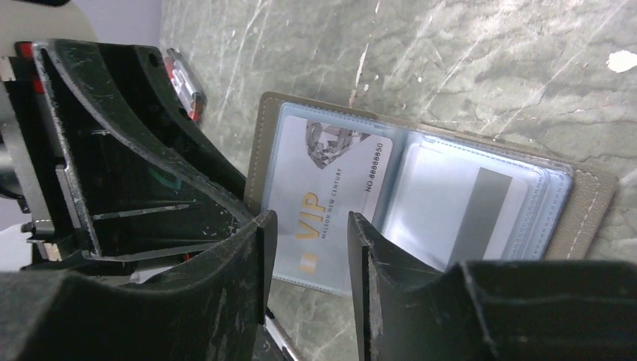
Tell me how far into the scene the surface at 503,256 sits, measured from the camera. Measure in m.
about 0.124 m

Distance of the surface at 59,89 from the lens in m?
about 0.133 m

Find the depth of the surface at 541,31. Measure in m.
about 0.121 m

